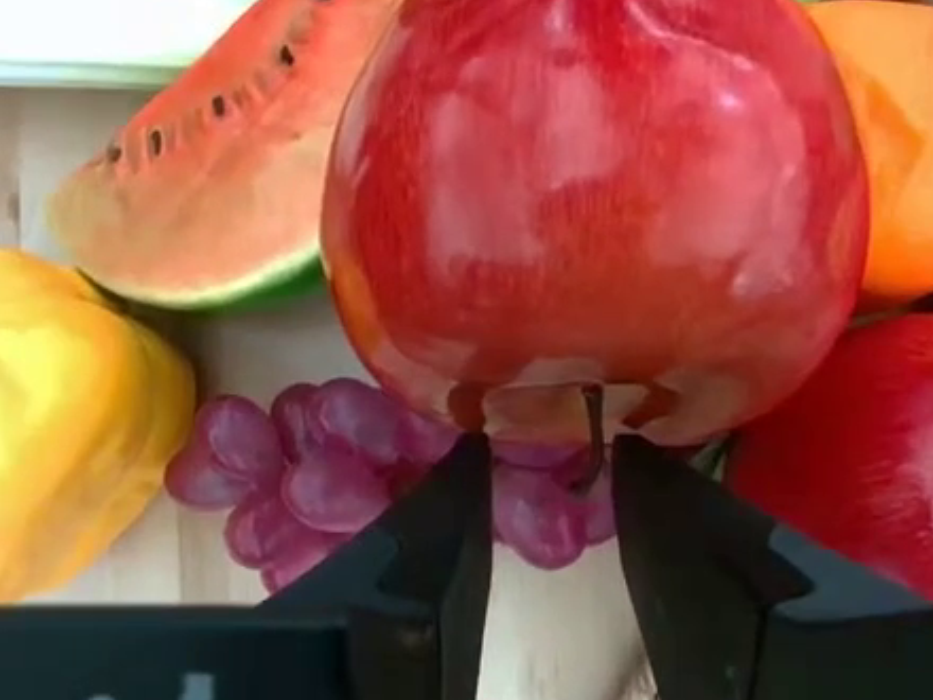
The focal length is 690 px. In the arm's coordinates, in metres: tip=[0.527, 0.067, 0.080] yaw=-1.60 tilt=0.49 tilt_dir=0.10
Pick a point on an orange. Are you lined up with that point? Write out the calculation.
Orange: at (925, 128)
Spot straight below the gripper: (563, 458)
Offset right in the picture: about 0.064 m
Offset up in the picture: about 0.057 m
Picture right, in the arm's axes = (cos(yaw), sin(yaw)) = (cos(-1.60), sin(-1.60)) = (-0.029, -1.000)
Picture up, in the arm's axes = (-sin(yaw), cos(yaw)) = (1.000, -0.029)
Move = offset right * picture right + offset up * picture up = 0.064 * (-0.029, -1.000) + 0.057 * (1.000, -0.029) = (0.055, -0.066) m
Target = tip + move = (0.527, 0.067) + (0.055, -0.066) = (0.582, 0.001) m
Length of the move = sqrt(0.055^2 + (-0.066)^2) = 0.086 m
Lined up (within 0.02 m)? 0.086 >= 0.02, so no
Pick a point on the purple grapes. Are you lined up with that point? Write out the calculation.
Purple grapes: at (331, 484)
Spot straight below the gripper: (563, 458)
Offset right in the picture: about -0.046 m
Offset up in the picture: about -0.007 m
Picture right, in the arm's axes = (cos(yaw), sin(yaw)) = (cos(-1.60), sin(-1.60)) = (-0.029, -1.000)
Picture up, in the arm's axes = (-sin(yaw), cos(yaw)) = (1.000, -0.029)
Move = offset right * picture right + offset up * picture up = -0.046 * (-0.029, -1.000) + (-0.007) * (1.000, -0.029) = (-0.006, 0.046) m
Target = tip + move = (0.527, 0.067) + (-0.006, 0.046) = (0.521, 0.113) m
Length of the move = sqrt((-0.006)^2 + 0.046^2) = 0.046 m
Lined up (within 0.02 m)? 0.046 >= 0.02, so no
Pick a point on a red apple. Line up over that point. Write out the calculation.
Red apple: at (596, 179)
Spot straight below the gripper: (563, 458)
Offset right in the picture: about 0.003 m
Offset up in the picture: about 0.030 m
Picture right, in the arm's axes = (cos(yaw), sin(yaw)) = (cos(-1.60), sin(-1.60)) = (-0.029, -1.000)
Picture up, in the arm's axes = (-sin(yaw), cos(yaw)) = (1.000, -0.029)
Move = offset right * picture right + offset up * picture up = 0.003 * (-0.029, -1.000) + 0.030 * (1.000, -0.029) = (0.030, -0.004) m
Target = tip + move = (0.527, 0.067) + (0.030, -0.004) = (0.557, 0.063) m
Length of the move = sqrt(0.030^2 + (-0.004)^2) = 0.030 m
Lined up to begin with (within 0.02 m)? 0.030 >= 0.02, so no
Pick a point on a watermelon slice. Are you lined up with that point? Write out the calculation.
Watermelon slice: at (196, 208)
Spot straight below the gripper: (563, 458)
Offset right in the picture: about -0.080 m
Offset up in the picture: about 0.053 m
Picture right, in the arm's axes = (cos(yaw), sin(yaw)) = (cos(-1.60), sin(-1.60)) = (-0.029, -1.000)
Picture up, in the arm's axes = (-sin(yaw), cos(yaw)) = (1.000, -0.029)
Move = offset right * picture right + offset up * picture up = -0.080 * (-0.029, -1.000) + 0.053 * (1.000, -0.029) = (0.055, 0.078) m
Target = tip + move = (0.527, 0.067) + (0.055, 0.078) = (0.582, 0.145) m
Length of the move = sqrt(0.055^2 + 0.078^2) = 0.095 m
Lined up (within 0.02 m)? 0.095 >= 0.02, so no
